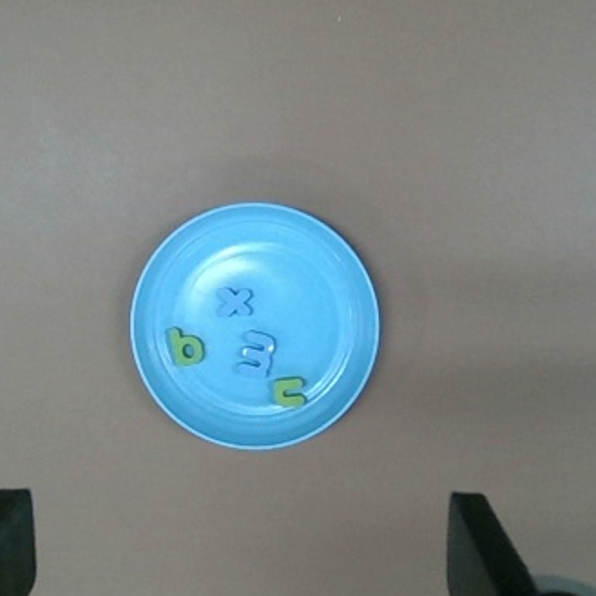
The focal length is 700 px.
What is the remaining forward travel for the fingers to reach the blue letter at pixel <256, 355>?
Answer:
Roughly 41.7 centimeters
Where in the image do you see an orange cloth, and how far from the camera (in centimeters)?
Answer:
I can't find the orange cloth in this picture.
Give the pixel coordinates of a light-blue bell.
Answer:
I don't see the light-blue bell anywhere in the frame.
